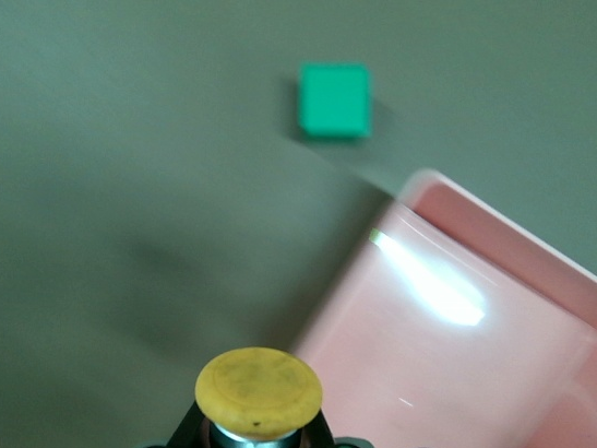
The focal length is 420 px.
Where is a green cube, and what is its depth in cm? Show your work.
Position in the image: (334, 90)
Edges: (335, 63), (335, 137)
Span in the image = 137 - 63 = 74 px
Physical span ≈ 5.2 cm
Depth = focal length × physical span / span in the image = 420 × 5.2 / 74 = 29.5 cm
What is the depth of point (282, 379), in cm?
12.8
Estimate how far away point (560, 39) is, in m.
0.36
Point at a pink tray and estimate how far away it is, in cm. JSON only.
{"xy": [463, 341], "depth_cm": 37.7}
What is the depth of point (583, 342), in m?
0.38
